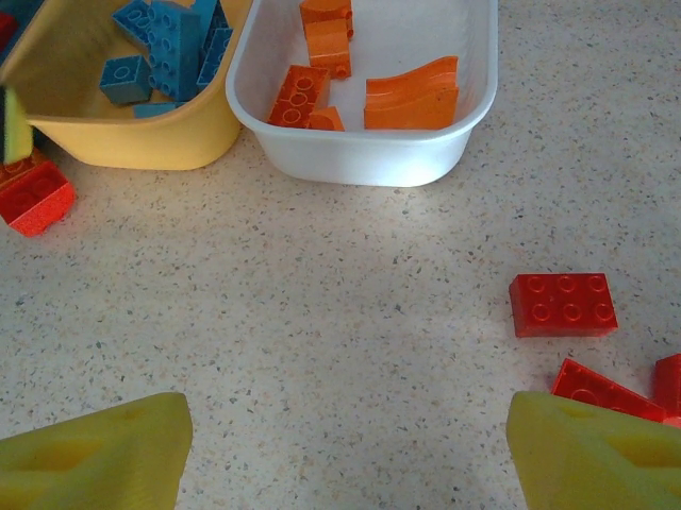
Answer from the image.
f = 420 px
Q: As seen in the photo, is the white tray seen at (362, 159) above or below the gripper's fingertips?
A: Above.
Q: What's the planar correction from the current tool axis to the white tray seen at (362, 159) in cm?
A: 1.0 cm right and 1.5 cm up.
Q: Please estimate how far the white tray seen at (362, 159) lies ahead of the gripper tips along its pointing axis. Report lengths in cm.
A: Roughly 18.3 cm.
